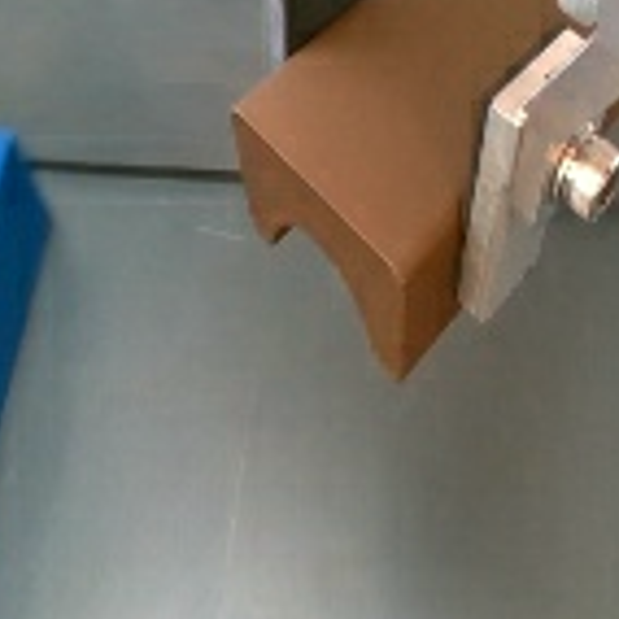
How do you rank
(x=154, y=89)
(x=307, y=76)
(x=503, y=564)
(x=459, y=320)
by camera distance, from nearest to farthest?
(x=307, y=76) → (x=503, y=564) → (x=459, y=320) → (x=154, y=89)

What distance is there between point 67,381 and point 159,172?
103 mm

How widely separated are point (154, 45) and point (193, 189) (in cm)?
6.0

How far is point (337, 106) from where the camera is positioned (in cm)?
14.1

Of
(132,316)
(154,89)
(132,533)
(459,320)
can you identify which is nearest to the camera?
(132,533)

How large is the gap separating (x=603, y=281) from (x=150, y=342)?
8.88 inches

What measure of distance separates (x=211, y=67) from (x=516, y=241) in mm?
273

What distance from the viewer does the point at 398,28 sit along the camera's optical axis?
0.490 ft

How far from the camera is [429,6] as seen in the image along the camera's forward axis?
0.15 metres

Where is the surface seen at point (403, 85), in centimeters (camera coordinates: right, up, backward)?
(2.0, 3.5, -14.2)

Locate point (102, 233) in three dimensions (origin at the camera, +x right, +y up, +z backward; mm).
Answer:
(-111, 31, -376)

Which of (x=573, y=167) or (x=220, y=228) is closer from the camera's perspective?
(x=573, y=167)

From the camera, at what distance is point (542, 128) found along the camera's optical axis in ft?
0.35

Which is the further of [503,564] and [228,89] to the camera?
[228,89]

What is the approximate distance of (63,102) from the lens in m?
0.39

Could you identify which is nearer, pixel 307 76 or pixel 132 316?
pixel 307 76

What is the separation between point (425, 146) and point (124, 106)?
0.922ft

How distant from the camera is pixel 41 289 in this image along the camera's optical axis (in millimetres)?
363

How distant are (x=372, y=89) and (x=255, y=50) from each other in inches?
9.12

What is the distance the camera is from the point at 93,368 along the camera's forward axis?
340 mm

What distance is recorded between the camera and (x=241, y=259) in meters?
0.36

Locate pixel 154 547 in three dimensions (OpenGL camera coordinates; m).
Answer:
(-0.066, -0.076, -0.297)

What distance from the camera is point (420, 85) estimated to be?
0.14 metres
